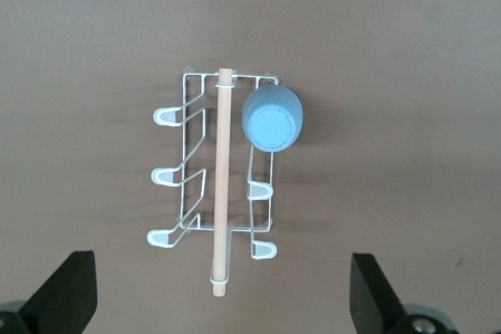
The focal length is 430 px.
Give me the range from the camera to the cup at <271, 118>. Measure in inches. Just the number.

18.3

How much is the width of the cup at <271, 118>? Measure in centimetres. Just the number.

6.6

